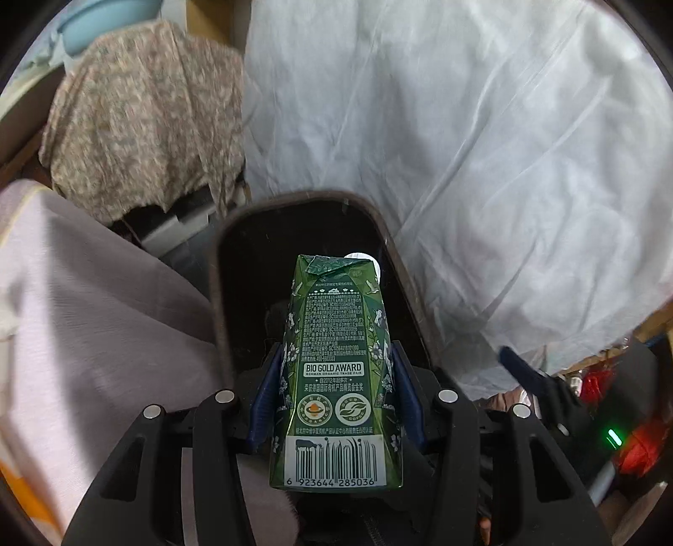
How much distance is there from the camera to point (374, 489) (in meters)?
0.065

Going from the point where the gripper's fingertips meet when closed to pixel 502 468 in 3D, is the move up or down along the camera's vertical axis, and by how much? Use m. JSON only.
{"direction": "down", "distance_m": 0.021}

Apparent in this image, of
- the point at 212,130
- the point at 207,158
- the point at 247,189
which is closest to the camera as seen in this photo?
the point at 212,130

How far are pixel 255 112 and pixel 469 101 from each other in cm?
42.7

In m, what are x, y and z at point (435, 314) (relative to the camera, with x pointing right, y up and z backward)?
(0.133, -0.043, -0.330)

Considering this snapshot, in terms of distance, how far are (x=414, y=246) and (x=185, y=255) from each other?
0.851 meters

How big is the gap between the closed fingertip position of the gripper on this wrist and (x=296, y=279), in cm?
4.2

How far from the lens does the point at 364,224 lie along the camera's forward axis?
32.4 cm

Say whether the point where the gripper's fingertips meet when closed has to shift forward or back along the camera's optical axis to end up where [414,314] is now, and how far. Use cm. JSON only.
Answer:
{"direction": "forward", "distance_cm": 13.1}

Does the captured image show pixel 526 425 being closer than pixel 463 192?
Yes

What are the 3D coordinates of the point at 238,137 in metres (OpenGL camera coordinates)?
(-0.299, 0.438, -0.653)

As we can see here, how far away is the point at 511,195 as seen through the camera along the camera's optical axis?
182 millimetres

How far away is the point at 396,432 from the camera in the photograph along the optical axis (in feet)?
0.266

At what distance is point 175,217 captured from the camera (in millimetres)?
752

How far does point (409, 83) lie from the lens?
0.198m

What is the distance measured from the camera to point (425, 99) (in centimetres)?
19.7

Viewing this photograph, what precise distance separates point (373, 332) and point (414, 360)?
0.191 metres

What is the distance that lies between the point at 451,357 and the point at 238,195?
0.829 metres

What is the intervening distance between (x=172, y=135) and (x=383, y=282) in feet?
2.067

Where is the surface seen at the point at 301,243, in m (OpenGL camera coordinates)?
(-0.053, 0.058, -0.375)

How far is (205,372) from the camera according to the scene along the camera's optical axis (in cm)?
21.6

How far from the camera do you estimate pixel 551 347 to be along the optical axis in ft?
0.683

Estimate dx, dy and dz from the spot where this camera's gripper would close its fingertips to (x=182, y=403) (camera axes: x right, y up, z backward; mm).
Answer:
(-115, -55, -21)

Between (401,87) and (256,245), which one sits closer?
(401,87)

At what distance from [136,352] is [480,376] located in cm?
38.5

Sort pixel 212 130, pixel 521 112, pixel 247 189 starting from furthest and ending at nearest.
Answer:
pixel 247 189 > pixel 212 130 > pixel 521 112
